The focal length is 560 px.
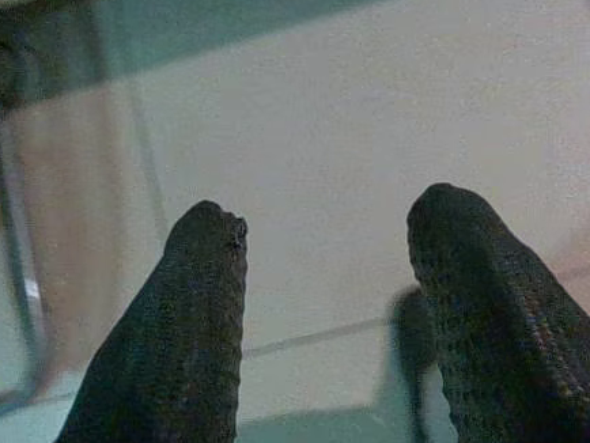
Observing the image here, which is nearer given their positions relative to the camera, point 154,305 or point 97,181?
point 154,305

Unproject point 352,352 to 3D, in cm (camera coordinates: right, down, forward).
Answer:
(6.4, 14.4, 60.6)

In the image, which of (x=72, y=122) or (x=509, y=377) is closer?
(x=509, y=377)

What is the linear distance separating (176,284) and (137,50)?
67.0 cm

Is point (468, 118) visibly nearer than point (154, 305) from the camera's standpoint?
No

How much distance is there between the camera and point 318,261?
0.625 meters

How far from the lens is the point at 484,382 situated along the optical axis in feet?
0.236

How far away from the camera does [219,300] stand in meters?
0.077

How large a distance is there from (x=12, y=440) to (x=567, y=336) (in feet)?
2.273

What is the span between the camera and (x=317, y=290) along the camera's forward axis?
62.1 centimetres

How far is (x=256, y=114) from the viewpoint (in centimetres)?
65.4

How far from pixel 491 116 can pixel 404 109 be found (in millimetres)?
100

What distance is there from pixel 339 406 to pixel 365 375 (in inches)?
1.72

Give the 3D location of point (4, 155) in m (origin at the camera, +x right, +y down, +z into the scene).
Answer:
(-0.353, -0.080, 0.654)

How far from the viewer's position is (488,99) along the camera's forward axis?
62.6 centimetres

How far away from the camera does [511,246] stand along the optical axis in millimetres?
76

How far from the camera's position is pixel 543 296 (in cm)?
6.9

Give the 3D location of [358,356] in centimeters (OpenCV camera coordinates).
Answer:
(7.0, 14.8, 60.5)

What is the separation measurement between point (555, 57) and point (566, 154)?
11.6 cm

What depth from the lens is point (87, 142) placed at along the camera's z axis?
668 mm

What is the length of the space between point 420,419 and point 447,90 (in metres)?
0.369
